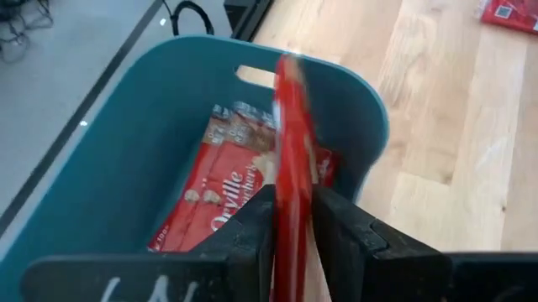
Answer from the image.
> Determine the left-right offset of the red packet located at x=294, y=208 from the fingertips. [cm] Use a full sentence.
Compared with the fingertips, the red packet located at x=294, y=208 sits off to the side by 0.2 centimetres left.
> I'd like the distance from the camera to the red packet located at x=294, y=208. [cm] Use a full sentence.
The depth of the red packet located at x=294, y=208 is 9.0 centimetres.
